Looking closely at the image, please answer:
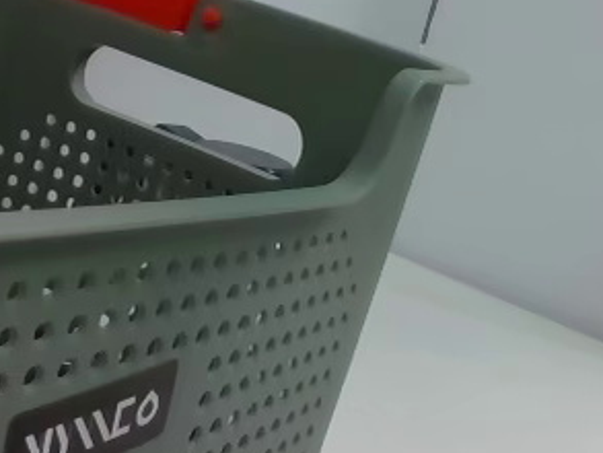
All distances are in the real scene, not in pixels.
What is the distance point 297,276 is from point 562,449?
1.108 ft

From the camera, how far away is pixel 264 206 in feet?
1.034

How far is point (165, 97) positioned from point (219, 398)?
40.0cm

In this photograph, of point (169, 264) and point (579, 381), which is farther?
point (579, 381)

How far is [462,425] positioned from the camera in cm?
64.6

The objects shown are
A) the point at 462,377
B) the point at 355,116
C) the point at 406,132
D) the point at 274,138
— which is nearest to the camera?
the point at 406,132

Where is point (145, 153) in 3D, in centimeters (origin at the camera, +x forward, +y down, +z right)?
(51.1, -3.0, -6.4)

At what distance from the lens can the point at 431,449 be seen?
0.606m

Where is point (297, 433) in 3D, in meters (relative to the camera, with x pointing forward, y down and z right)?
(0.409, 0.067, -0.001)

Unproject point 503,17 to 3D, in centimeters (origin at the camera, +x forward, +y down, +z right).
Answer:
(91.4, -15.4, 14.9)

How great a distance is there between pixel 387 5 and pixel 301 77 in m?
0.430

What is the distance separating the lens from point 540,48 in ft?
2.966

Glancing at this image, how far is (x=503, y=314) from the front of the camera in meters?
0.876

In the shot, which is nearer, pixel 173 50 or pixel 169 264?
pixel 169 264

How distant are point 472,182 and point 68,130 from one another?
467 millimetres

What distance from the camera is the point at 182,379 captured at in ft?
1.062

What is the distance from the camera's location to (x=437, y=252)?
951 millimetres

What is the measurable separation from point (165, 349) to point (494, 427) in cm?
37.7

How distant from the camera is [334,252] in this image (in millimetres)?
377

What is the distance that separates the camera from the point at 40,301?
0.864ft

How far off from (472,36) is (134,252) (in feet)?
2.232

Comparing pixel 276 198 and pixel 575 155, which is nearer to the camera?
pixel 276 198

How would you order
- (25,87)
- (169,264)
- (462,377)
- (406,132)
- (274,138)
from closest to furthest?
(169,264) → (406,132) → (25,87) → (462,377) → (274,138)
